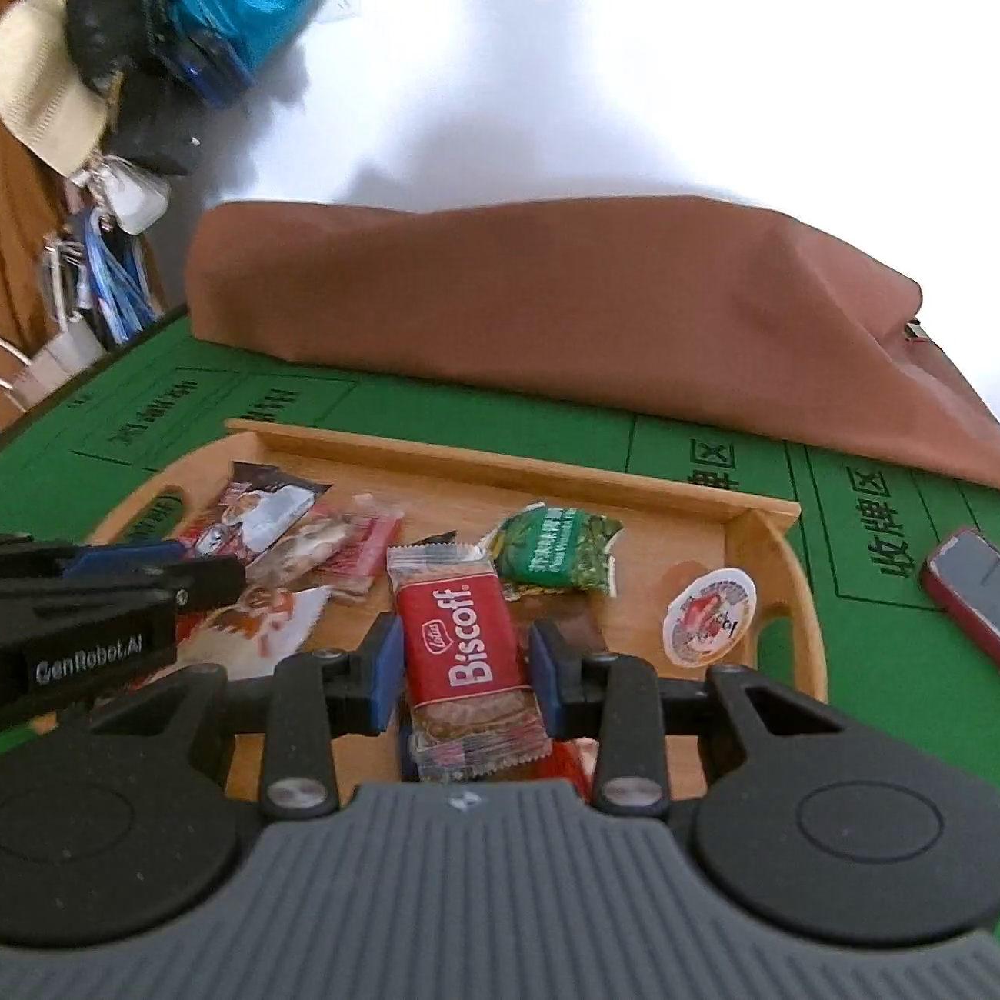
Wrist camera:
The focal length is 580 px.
The estimated width of the green packet is 6.0 cm.
Along the camera's viewing axis, the green packet is 27.5 cm out.
From the viewpoint of this photo, the tray is 34.4 cm away.
